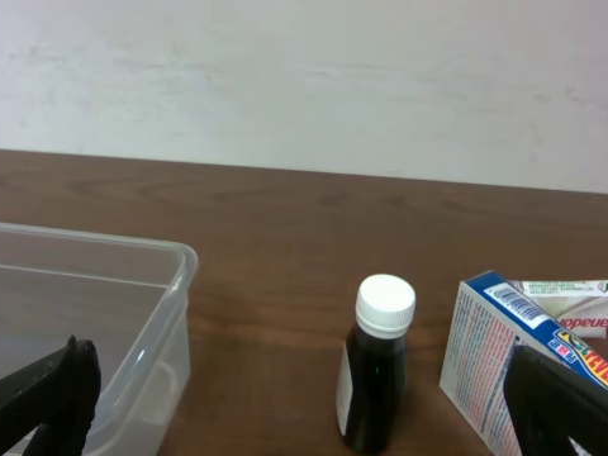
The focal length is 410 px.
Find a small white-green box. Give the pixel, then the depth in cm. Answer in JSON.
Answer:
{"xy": [570, 304], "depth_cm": 30.9}

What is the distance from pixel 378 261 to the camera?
1.397ft

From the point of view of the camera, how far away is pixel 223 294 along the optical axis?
368mm

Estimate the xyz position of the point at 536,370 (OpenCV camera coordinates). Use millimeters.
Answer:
(48, 29, 84)

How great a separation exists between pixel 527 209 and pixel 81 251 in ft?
1.725

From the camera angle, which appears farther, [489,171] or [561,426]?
[489,171]

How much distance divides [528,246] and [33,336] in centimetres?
49.3

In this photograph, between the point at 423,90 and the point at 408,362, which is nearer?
the point at 408,362

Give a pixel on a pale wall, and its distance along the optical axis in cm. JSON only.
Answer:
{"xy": [305, 76], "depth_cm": 54.6}

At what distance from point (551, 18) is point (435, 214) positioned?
27.3 centimetres

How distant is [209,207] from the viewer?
1.659 ft

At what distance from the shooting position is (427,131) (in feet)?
1.878

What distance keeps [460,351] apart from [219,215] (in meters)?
0.315

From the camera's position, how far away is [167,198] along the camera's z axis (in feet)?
1.705

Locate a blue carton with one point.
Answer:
[504,352]

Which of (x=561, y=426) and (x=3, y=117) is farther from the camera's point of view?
(x=3, y=117)

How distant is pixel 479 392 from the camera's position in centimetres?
25.1

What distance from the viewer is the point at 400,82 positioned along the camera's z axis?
542mm

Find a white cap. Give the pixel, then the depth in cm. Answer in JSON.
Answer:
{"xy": [385, 304], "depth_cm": 20.1}

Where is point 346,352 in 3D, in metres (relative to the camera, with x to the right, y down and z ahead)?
(0.024, 0.070, 0.230)

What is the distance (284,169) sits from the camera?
615 millimetres
